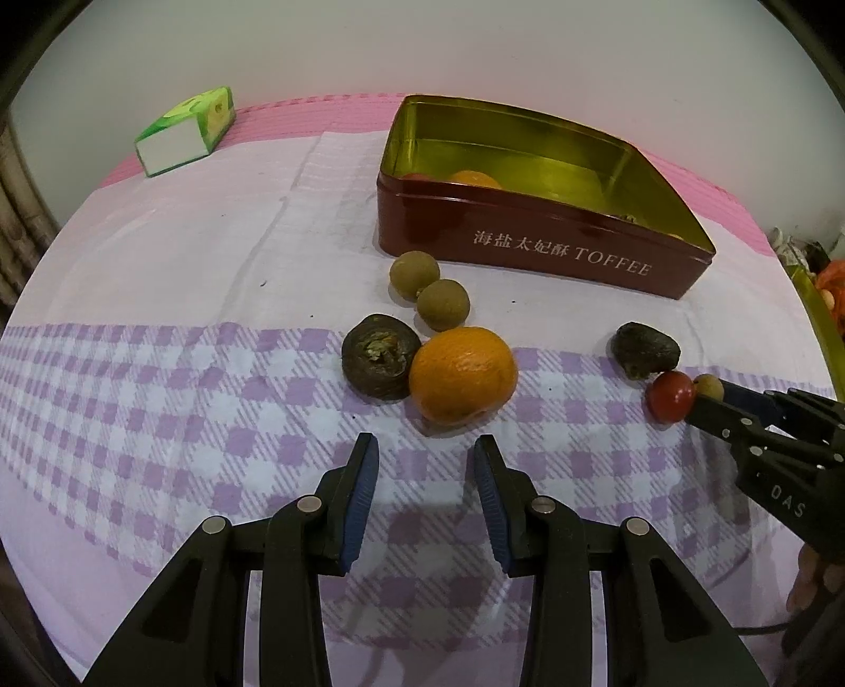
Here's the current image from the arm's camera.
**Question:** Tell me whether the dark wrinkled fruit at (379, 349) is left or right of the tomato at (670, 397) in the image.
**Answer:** left

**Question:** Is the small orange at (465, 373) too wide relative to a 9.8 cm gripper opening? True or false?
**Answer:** false

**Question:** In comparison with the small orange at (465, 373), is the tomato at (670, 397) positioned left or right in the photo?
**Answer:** right

